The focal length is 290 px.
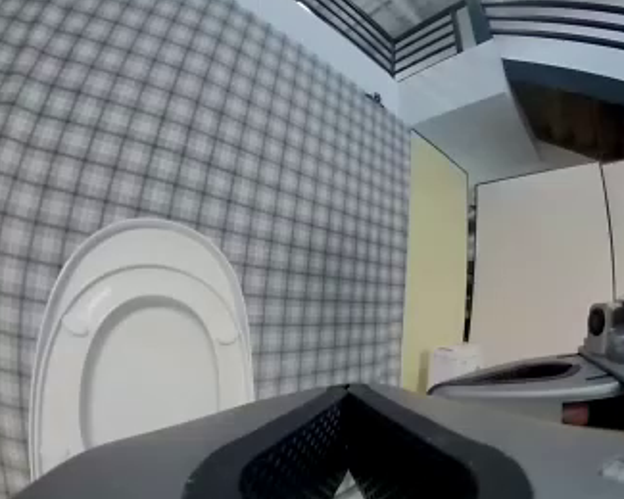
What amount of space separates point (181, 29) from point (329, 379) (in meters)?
1.164

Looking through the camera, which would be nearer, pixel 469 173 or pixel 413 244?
pixel 413 244

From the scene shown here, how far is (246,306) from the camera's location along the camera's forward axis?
30.29 inches

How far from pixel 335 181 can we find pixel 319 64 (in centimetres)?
44.6

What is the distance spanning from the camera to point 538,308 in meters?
1.328

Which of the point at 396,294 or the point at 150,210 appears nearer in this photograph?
the point at 150,210

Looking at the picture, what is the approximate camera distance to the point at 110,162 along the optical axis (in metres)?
0.562

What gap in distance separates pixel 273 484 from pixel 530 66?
102.70 inches

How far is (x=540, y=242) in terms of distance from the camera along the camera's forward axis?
4.545ft

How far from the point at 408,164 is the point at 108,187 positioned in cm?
115.8

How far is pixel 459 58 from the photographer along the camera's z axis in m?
1.968

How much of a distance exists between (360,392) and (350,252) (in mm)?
920

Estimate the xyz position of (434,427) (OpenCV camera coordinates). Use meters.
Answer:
(0.034, 0.051, 0.072)

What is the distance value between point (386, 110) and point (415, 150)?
254 millimetres

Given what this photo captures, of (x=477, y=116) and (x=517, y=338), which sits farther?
(x=477, y=116)

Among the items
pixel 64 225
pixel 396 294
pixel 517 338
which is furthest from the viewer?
pixel 517 338

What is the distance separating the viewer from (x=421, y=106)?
218.6cm

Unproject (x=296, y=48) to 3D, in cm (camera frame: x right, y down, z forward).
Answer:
(-6.1, -69.3, 87.1)

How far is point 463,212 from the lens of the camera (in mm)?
1599

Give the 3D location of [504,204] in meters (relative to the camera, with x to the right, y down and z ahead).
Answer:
(1.223, -0.279, 1.612)

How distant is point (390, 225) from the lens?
1.154 metres

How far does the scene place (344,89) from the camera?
1.014 meters

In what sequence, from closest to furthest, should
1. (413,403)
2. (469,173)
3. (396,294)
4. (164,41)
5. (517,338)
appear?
(413,403) → (164,41) → (396,294) → (517,338) → (469,173)
